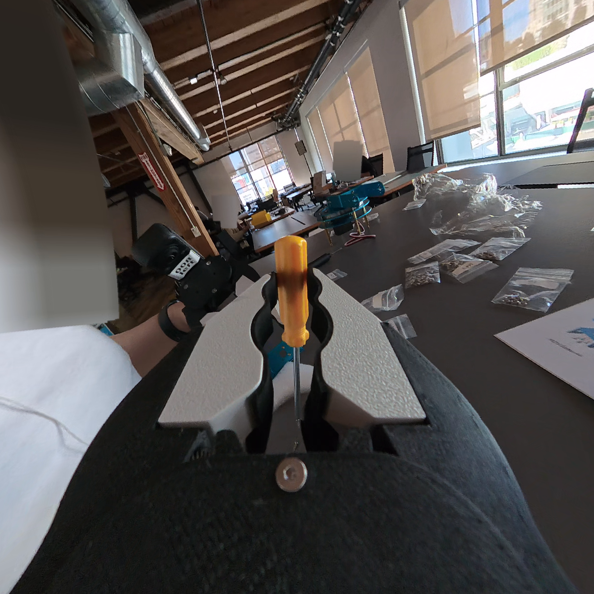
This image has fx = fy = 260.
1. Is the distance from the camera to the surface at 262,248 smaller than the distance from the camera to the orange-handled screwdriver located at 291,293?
nope
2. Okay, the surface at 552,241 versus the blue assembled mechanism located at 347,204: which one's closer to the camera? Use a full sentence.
In the depth comparison of the surface at 552,241 and the blue assembled mechanism located at 347,204, the closer one is the surface at 552,241.
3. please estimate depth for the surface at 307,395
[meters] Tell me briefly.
The surface at 307,395 is at a depth of 0.234 meters.
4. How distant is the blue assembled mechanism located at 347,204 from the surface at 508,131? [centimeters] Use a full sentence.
The segment joining the surface at 508,131 and the blue assembled mechanism located at 347,204 has a length of 453.7 centimeters.
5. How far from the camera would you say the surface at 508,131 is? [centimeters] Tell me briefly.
The surface at 508,131 is at a depth of 345.5 centimeters.
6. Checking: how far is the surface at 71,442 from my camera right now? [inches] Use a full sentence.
Relative to the camera, the surface at 71,442 sits at a depth of 7.8 inches.
